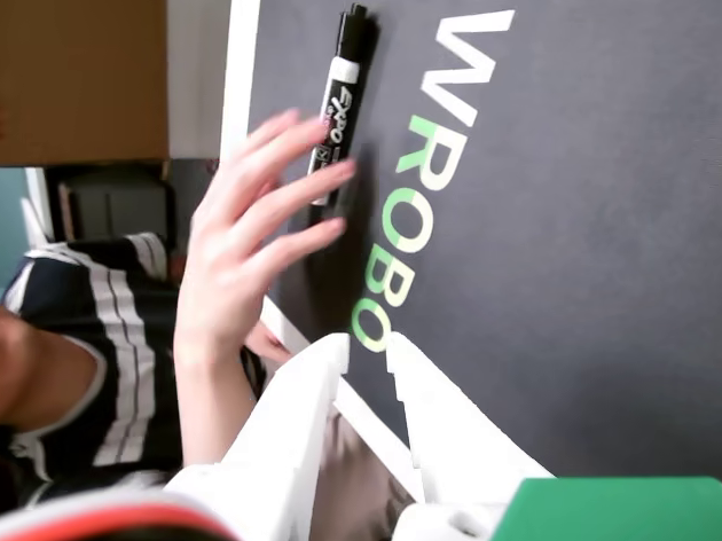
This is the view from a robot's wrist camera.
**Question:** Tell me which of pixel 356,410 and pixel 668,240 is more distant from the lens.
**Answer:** pixel 356,410

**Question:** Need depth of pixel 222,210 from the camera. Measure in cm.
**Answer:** approx. 18.4 cm

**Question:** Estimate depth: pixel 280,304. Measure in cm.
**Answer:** approx. 35.0 cm

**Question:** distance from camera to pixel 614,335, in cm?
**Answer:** approx. 13.7 cm

